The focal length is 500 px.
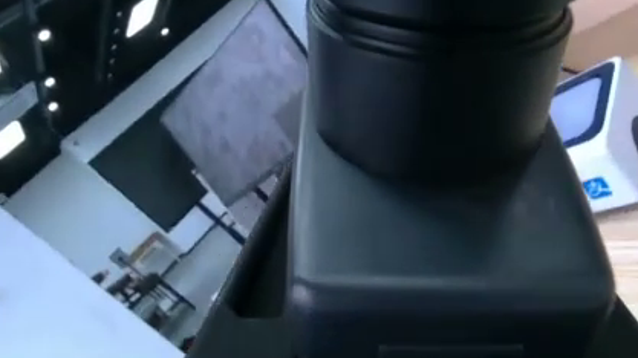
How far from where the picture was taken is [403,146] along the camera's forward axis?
64mm

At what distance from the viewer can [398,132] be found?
6.3 cm

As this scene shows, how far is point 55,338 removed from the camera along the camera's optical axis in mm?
3308

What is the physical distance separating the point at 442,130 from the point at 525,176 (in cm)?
1.5

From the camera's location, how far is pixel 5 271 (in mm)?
3260

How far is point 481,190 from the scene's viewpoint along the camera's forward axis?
6.6 centimetres

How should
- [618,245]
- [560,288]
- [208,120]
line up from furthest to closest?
1. [208,120]
2. [618,245]
3. [560,288]

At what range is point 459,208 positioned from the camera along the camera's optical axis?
64 mm

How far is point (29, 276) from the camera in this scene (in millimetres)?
3309

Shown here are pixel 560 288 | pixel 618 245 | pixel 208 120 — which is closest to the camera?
pixel 560 288

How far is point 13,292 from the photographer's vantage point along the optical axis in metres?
3.254

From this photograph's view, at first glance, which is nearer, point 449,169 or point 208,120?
point 449,169

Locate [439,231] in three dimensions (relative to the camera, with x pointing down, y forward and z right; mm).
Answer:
(7, 62, 15)

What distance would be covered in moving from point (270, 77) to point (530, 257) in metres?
1.002

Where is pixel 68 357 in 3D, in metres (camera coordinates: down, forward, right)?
(1.140, 3.318, -1.583)

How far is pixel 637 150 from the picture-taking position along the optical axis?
13.58 inches

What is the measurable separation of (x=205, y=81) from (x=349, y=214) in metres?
1.124

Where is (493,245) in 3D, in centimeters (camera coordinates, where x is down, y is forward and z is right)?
(0.8, 6.0, 2.2)

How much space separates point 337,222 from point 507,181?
0.96 inches

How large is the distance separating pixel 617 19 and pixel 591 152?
36.3 cm

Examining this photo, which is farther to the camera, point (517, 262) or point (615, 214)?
point (615, 214)

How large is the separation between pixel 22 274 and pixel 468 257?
378.0cm
